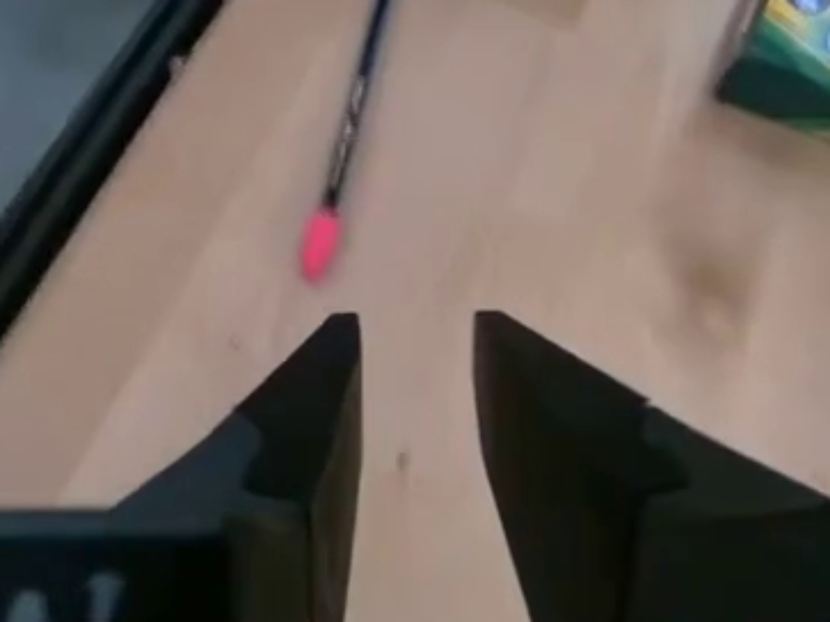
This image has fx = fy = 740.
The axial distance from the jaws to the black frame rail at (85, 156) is 18.3 cm.
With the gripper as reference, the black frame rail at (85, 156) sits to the left.
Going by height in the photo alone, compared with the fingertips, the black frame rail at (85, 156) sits higher.
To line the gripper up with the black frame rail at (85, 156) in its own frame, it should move 11.7 cm to the left and 2.0 cm down.
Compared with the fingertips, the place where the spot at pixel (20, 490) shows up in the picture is lower.
